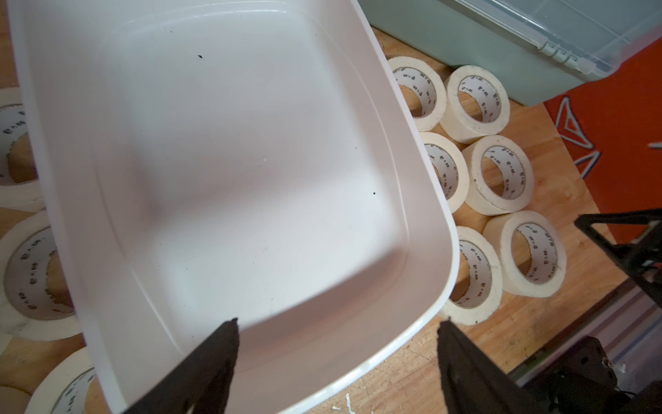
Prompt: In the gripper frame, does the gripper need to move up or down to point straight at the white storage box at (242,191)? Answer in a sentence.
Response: For pointing at the white storage box at (242,191), the required vertical shift in the end effector's frame is down.

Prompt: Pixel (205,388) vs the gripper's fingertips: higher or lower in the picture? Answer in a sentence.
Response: Pixel (205,388) is lower in the picture.

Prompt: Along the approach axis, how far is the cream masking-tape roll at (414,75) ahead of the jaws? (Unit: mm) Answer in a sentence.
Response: Along the gripper's pointing direction, the cream masking-tape roll at (414,75) lies ahead of the fingertips by 341 millimetres.

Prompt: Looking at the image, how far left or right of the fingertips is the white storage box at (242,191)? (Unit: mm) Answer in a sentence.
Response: For the fingers to line up with the white storage box at (242,191), the hand should shift 114 millimetres left.

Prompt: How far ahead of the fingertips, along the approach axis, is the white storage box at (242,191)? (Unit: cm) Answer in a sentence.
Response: The along-axis distance from the fingertips to the white storage box at (242,191) works out to 20.1 centimetres.

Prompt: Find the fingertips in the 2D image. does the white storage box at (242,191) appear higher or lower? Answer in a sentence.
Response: In the 2D image, the white storage box at (242,191) appears higher than the fingertips.

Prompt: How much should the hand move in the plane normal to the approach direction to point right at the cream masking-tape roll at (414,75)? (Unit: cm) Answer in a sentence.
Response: Aligning the claw with the cream masking-tape roll at (414,75) in the gripper frame takes 12.6 centimetres right and 8.8 centimetres up.

